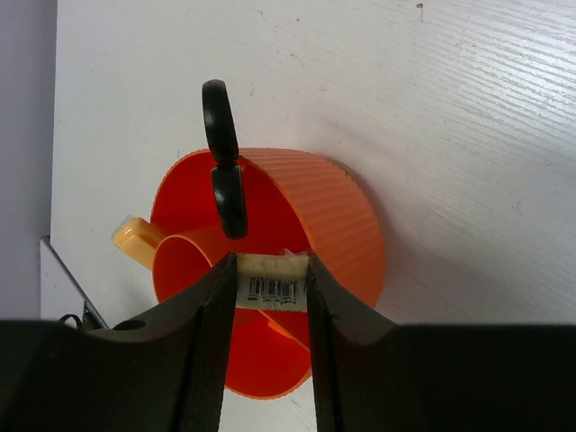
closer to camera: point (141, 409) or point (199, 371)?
Point (141, 409).
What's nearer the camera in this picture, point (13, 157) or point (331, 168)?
Point (331, 168).
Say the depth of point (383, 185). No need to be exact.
9 in.
